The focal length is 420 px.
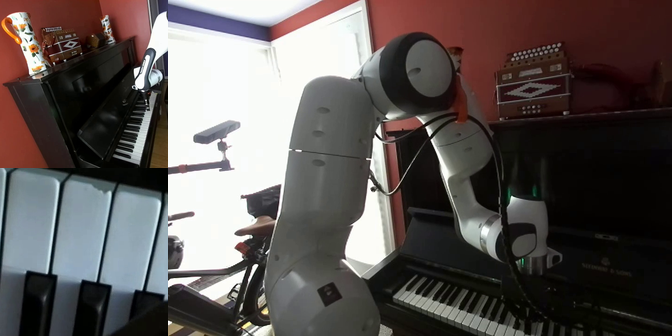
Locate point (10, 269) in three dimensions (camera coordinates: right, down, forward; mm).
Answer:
(-35, 8, 213)

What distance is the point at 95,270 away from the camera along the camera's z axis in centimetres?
20.7

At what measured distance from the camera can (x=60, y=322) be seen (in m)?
0.220

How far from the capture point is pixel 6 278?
215 mm

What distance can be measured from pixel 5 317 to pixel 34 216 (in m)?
0.056

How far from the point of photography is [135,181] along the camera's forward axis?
208mm

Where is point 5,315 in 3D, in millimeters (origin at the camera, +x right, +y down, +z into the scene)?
(-38, 32, 223)

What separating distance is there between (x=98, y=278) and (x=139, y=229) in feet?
0.107

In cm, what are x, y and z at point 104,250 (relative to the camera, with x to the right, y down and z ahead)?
(1.0, -0.1, 20.2)

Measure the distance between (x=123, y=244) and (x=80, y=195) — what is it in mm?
31

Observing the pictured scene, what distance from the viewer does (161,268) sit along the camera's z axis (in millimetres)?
201

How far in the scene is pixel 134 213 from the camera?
0.193 metres

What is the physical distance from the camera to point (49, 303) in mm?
213

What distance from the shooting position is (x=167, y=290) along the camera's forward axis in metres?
0.205

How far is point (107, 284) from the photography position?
0.684 ft
